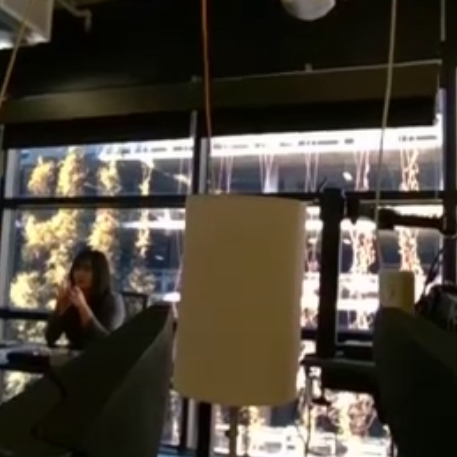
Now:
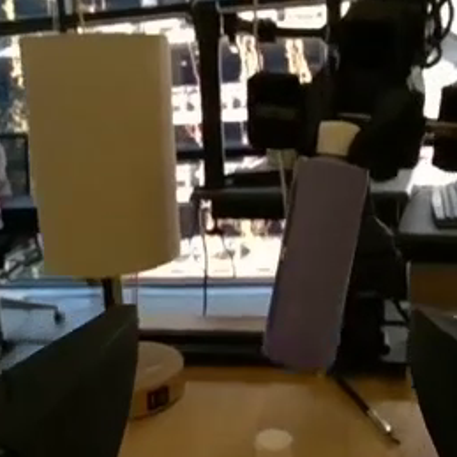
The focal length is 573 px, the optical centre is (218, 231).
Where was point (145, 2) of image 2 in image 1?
[267, 190]
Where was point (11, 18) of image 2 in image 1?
[146, 194]
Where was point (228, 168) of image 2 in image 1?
[339, 343]
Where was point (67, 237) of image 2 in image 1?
[200, 364]
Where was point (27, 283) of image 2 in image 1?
hidden
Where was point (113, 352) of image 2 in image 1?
on the gripper
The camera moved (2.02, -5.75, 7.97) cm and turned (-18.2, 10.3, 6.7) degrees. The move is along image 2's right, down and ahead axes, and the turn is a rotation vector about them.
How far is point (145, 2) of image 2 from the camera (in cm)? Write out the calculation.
Same point in image 1: (267, 190)
Lens distortion: small
With the camera's turn undone = (267, 190) rotated by (18.2, -10.3, -6.7) degrees = (146, -4)
Shift in y = -4 - 2 = -6 px, too small to triangulate
Depth ≈ 322.5 cm
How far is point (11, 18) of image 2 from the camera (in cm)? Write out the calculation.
Same point in image 1: (146, 194)
Lens distortion: small
With the camera's turn undone = (146, 194) rotated by (18.2, -10.3, -6.7) degrees = (12, 11)
Shift in y = 11 - 18 = -7 px, too small to triangulate
Depth ≈ 334.4 cm
